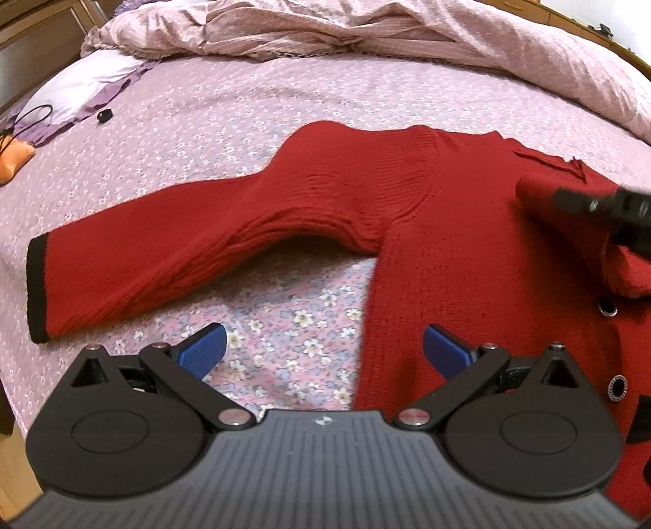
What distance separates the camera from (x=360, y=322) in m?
0.185

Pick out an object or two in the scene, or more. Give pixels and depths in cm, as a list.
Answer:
- pink quilt [366,29]: 46.0 cm
- flowered bed sheet [284,321]: 18.4 cm

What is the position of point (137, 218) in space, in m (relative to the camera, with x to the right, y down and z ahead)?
(-0.152, -0.030, 0.212)

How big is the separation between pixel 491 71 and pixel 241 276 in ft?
2.243

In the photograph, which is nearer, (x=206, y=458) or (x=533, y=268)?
(x=206, y=458)

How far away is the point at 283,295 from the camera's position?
0.637 feet

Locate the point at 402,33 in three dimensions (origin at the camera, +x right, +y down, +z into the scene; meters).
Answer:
(0.152, -0.439, 0.470)

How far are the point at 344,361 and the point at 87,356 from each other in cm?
13.6

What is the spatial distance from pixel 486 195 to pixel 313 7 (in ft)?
1.719

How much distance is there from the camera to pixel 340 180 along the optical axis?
0.205 metres

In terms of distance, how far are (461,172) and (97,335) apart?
0.338 meters

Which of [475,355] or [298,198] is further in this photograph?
[298,198]

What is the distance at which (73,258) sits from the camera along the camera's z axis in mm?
189

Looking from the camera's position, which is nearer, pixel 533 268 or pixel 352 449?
pixel 352 449

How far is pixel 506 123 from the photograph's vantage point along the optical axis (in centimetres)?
36.9

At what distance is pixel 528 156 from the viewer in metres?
0.299

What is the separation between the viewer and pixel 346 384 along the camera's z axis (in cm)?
16.5

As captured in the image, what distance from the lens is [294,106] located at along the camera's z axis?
36.2cm
